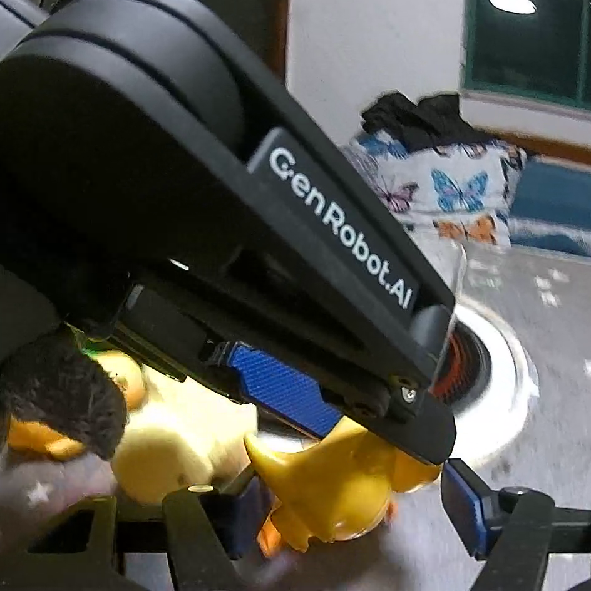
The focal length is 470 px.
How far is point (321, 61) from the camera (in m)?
1.805
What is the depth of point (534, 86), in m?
2.180
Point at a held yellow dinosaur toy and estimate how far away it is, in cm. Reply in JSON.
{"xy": [339, 486], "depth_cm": 13.5}
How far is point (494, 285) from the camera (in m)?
0.484
